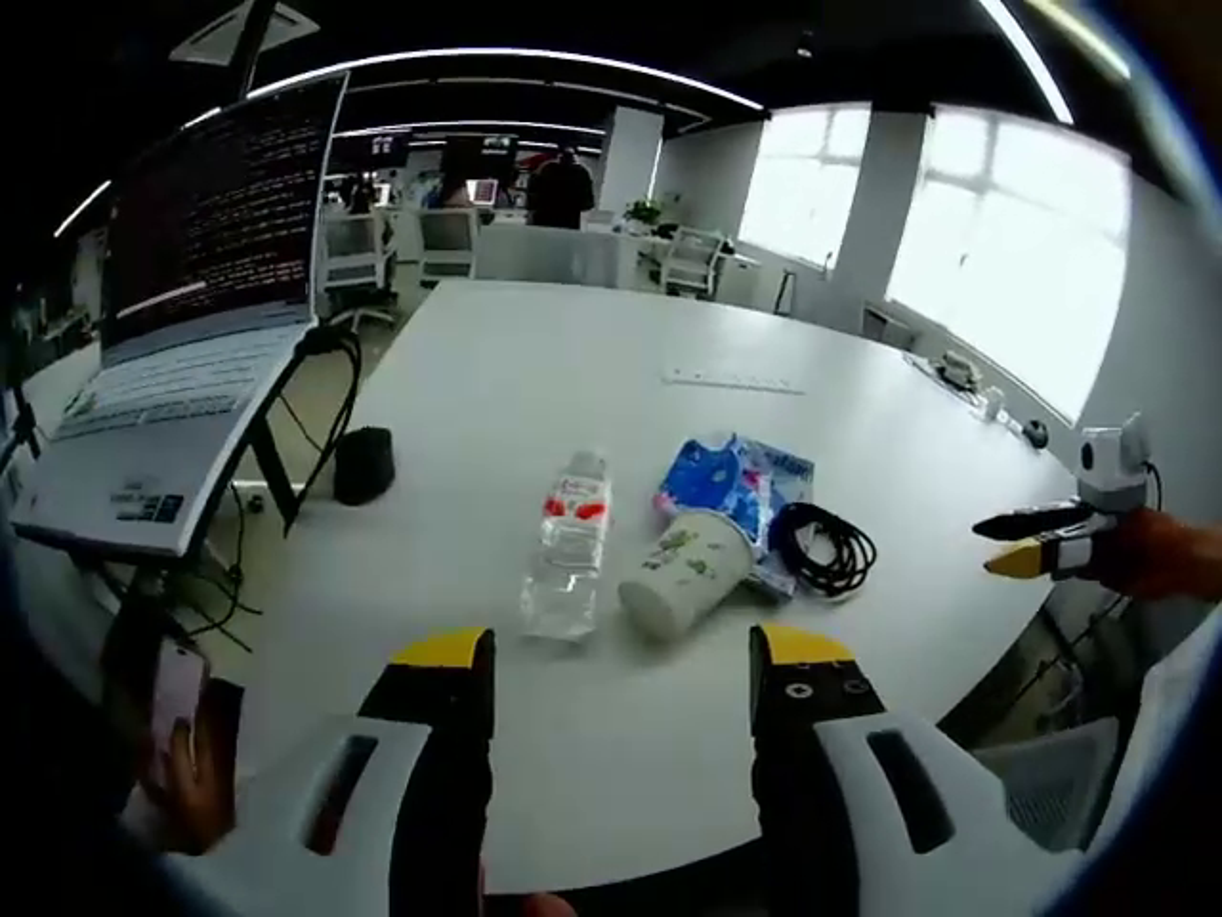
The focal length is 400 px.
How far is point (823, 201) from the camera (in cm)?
287.7
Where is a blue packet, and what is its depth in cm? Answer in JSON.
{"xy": [736, 480], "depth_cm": 35.6}
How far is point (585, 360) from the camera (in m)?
0.628
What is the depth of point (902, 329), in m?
2.099
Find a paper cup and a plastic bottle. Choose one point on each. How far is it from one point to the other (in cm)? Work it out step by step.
Paper cup: pixel (682, 570), depth ≈ 24.5 cm
Plastic bottle: pixel (568, 541), depth ≈ 25.7 cm
Offset across the image ≈ 7.5 cm
Depth offset = 25.7 − 24.5 = 1.2 cm
Total distance = √(offset across the image² + depth offset²) = √(7.5² + 1.2²) = 7.6 cm
